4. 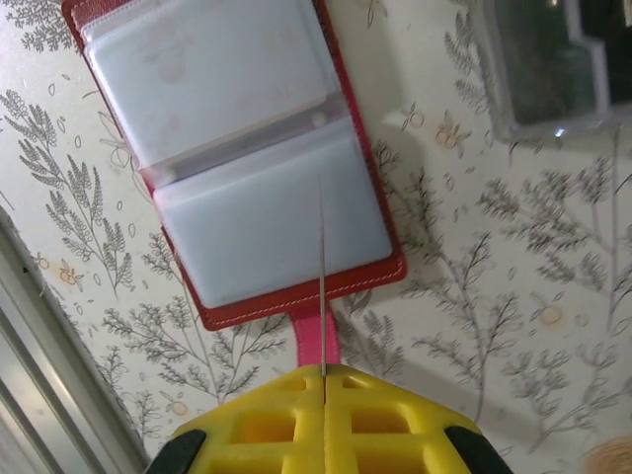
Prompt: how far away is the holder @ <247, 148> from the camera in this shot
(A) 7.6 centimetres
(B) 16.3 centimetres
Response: B

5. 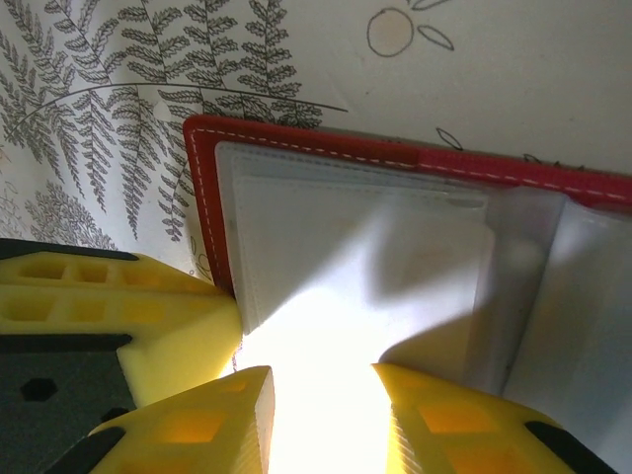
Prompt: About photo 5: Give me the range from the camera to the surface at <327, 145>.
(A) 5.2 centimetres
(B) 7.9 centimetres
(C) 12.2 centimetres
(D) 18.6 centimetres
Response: B

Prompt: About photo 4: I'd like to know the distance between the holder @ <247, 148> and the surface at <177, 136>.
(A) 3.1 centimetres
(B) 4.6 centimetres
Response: A

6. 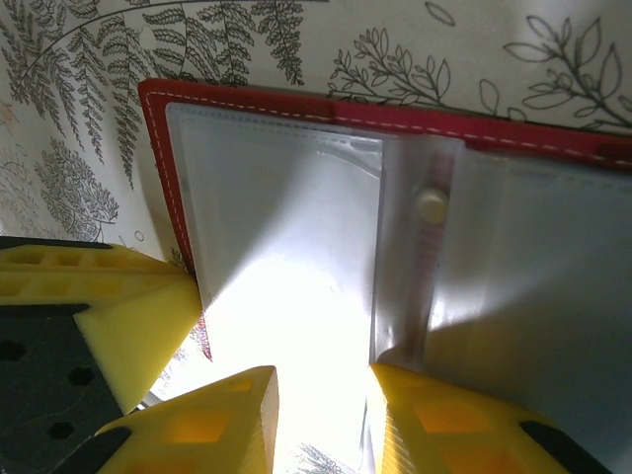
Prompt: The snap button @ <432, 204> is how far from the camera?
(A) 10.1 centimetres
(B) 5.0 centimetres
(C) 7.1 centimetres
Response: C

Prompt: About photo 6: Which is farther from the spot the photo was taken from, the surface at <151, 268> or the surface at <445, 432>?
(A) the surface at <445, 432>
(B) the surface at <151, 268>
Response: B

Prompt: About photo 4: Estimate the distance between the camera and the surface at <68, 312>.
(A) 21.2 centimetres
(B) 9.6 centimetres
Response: A

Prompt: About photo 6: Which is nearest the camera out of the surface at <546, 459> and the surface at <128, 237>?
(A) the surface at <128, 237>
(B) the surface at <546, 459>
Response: B

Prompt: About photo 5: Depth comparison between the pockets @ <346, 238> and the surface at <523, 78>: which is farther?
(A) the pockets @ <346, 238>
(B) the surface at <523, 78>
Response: A

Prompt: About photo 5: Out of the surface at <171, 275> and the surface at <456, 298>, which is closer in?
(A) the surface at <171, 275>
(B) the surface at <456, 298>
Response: B

